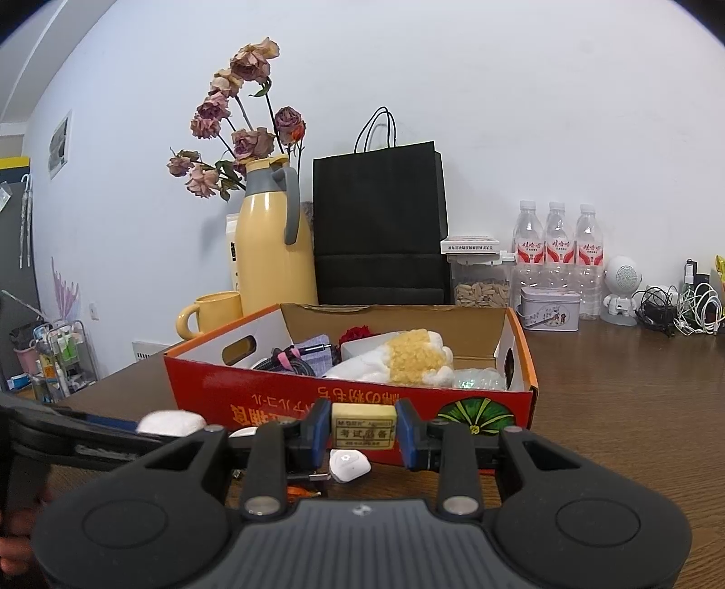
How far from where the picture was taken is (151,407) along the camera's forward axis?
33.3cm

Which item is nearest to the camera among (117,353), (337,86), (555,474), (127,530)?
(127,530)

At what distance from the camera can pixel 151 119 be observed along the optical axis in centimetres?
84.6

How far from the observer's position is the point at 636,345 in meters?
0.406

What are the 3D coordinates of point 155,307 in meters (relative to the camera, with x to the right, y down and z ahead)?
(-0.748, -0.070, 1.046)

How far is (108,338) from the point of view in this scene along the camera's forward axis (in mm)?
1250

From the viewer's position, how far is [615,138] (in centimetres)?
46.4

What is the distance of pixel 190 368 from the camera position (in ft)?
0.905

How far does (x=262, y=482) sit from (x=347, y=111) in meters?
0.780

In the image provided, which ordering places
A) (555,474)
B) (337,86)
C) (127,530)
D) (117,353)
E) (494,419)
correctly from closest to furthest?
(127,530) → (555,474) → (494,419) → (337,86) → (117,353)

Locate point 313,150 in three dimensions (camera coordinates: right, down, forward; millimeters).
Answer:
(-117, -409, 701)

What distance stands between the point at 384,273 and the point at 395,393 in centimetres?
42.6

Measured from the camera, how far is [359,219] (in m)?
0.609

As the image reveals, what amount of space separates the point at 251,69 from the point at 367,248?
0.393 m

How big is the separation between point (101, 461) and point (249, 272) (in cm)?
45.1

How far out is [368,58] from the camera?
0.588 m

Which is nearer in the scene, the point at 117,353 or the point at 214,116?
the point at 214,116

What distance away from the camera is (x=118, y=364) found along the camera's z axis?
1262 millimetres

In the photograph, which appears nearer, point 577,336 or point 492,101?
point 577,336

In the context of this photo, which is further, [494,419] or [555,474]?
[494,419]

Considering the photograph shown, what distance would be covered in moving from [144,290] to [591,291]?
134.5cm

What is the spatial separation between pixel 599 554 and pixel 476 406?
0.166m

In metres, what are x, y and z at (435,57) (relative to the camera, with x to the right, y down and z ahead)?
(0.155, -0.580, 0.542)
